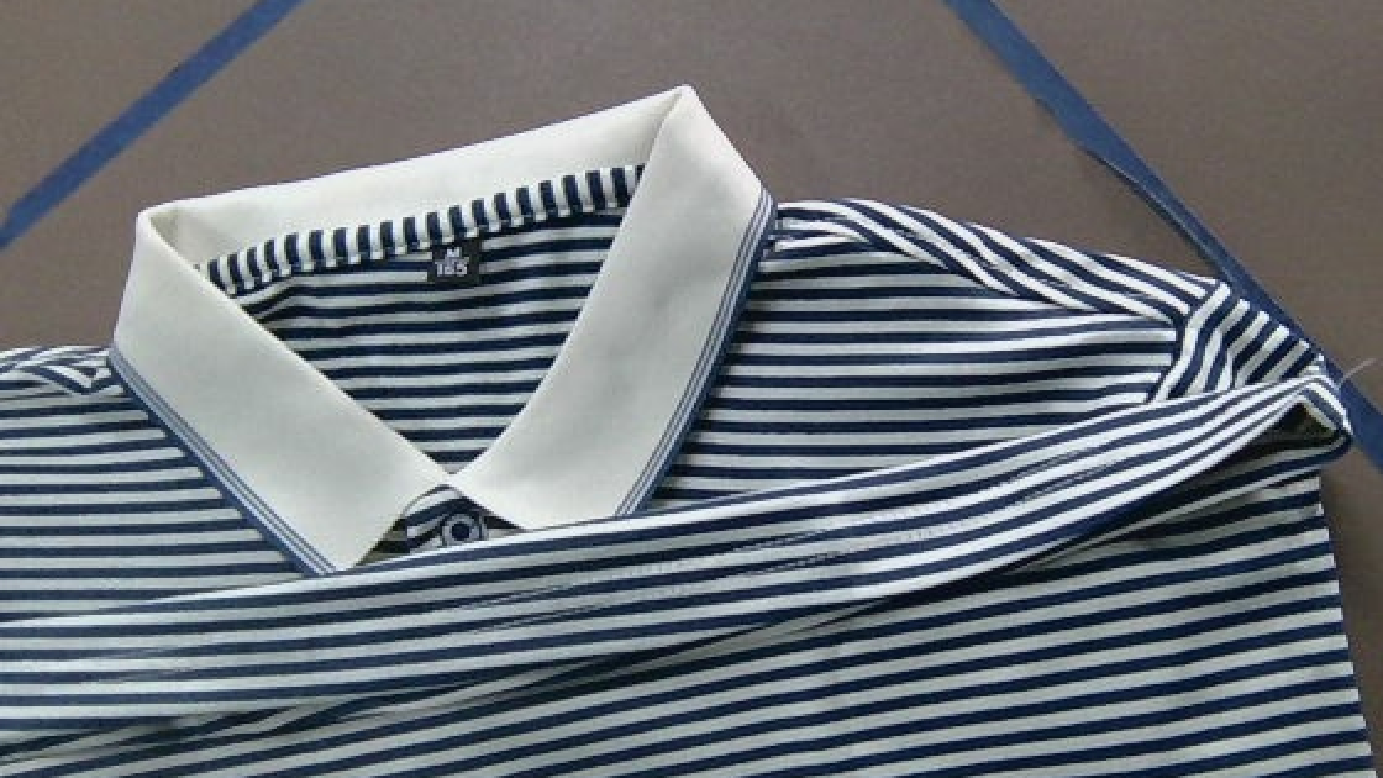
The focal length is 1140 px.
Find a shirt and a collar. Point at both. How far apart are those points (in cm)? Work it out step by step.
Shirt: at (601, 596), depth ≈ 29.5 cm
Collar: at (322, 472), depth ≈ 31.3 cm
Difference in the image plane ≈ 8.5 cm
Depth difference = 31.3 - 29.5 = 1.8 cm
Total distance = sqrt(difference in the image plane^2 + depth difference^2) = sqrt(8.5^2 + 1.8^2) = 8.7 cm
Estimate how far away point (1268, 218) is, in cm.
30.4
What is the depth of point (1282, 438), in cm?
26.7
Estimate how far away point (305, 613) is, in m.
0.300
